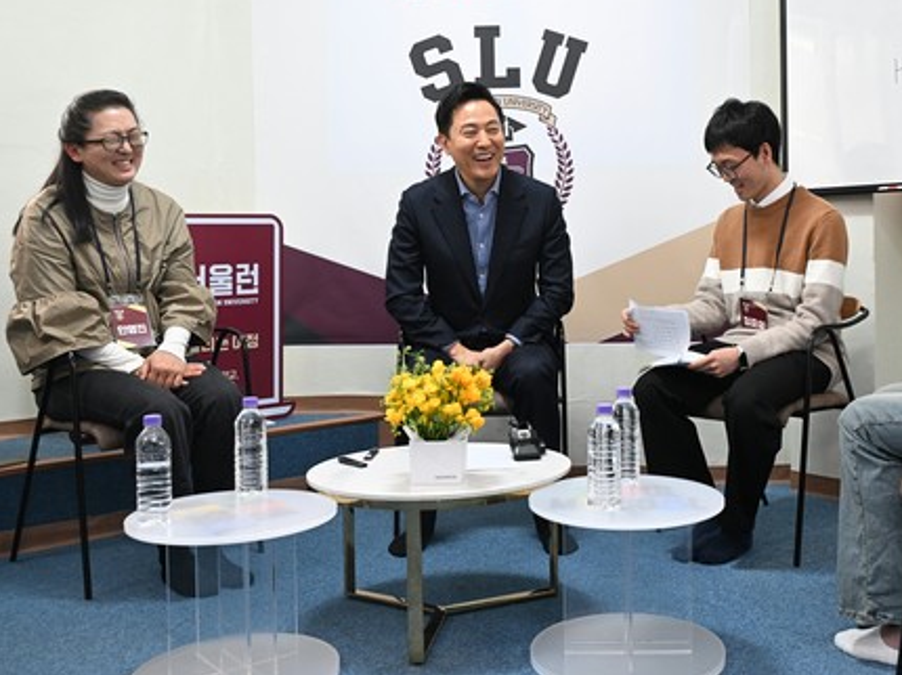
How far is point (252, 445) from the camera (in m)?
2.167
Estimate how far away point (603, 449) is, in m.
2.057
